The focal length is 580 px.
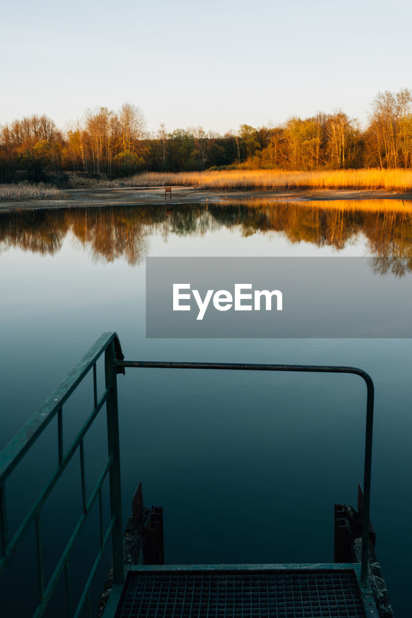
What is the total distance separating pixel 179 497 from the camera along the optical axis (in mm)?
4455

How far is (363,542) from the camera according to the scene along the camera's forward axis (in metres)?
2.98

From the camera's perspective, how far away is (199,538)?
4.01m

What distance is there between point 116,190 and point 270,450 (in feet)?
158

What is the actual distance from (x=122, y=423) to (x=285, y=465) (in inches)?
70.8

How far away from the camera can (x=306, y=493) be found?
4459mm

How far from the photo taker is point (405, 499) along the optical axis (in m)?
4.35

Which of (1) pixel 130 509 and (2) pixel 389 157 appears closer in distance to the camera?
(1) pixel 130 509

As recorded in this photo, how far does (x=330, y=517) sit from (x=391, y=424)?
168 centimetres

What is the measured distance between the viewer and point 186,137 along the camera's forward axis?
78678mm

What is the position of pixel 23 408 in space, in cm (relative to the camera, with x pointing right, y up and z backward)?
(-186, -102, -599)

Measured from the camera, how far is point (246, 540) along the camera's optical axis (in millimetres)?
3934

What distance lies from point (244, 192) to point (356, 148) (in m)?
19.4

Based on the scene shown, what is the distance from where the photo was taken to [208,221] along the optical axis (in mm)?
24963

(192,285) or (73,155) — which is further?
(73,155)

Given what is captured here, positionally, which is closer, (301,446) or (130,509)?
(130,509)

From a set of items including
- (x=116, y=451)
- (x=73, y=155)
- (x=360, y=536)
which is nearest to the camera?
(x=116, y=451)

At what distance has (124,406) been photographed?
6.25 metres

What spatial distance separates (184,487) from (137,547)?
42.7 inches

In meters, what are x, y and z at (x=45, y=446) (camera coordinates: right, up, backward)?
(-1.44, -1.24, -5.27)

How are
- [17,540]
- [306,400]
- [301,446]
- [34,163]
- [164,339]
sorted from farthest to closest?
[34,163], [164,339], [306,400], [301,446], [17,540]

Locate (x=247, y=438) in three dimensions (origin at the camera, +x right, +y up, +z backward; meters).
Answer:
(0.38, -1.18, -5.31)

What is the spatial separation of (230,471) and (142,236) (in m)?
16.1
